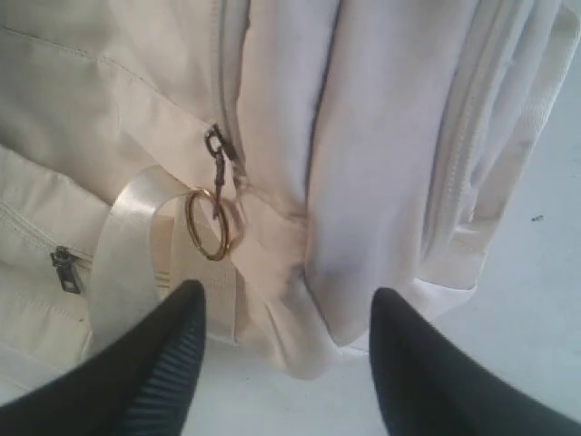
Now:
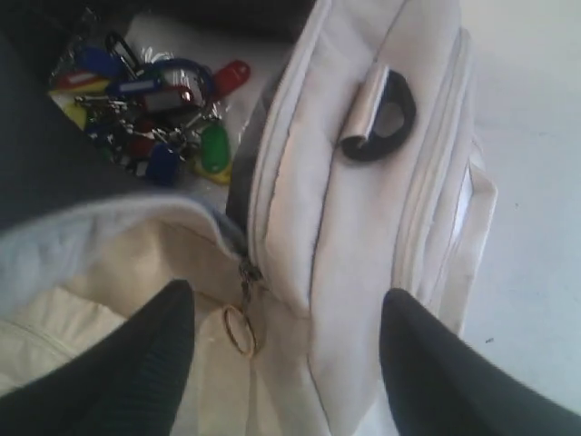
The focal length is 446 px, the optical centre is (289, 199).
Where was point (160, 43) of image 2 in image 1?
out of view
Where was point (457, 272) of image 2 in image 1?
[512, 137]
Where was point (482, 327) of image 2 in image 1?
[535, 205]
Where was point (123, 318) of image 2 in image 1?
[86, 190]
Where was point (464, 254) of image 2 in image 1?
[524, 115]
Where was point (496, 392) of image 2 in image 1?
on the gripper
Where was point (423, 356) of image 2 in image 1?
on the gripper
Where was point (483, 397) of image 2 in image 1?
on the gripper
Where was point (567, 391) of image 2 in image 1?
out of view
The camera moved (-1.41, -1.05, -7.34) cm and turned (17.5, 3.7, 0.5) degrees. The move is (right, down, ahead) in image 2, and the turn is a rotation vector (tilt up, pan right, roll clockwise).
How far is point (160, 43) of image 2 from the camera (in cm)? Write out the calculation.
In image 1: out of view, so can't triangulate
Depth ≈ 49.6 cm
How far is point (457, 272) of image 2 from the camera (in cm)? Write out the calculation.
In image 1: (512, 137)
Lens distortion: small
With the camera's turn undone = (512, 137) rotated by (-17.5, -3.7, -0.5) degrees = (478, 272)
Disparity in x = 478 - 457 = 21 px
Pixels from centre = 478 - 289 = 189 px
Depth = (focal length × move right - pixels from centre × move ahead) / disparity = (446 × (-1.41) - 189 × (-7.34)) / 21 = (-628.86 - (-1387.26)) / 21 = 758.4 / 21 = 36.1 cm
